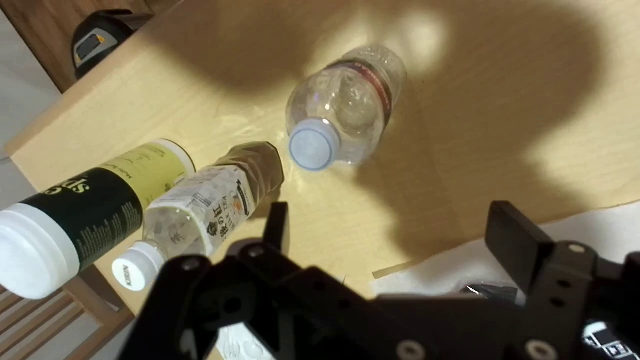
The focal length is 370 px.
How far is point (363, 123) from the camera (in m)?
0.221
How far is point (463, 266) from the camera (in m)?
0.423
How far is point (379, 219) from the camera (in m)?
0.438
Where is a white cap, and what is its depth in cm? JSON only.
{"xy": [314, 141], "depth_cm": 19.5}
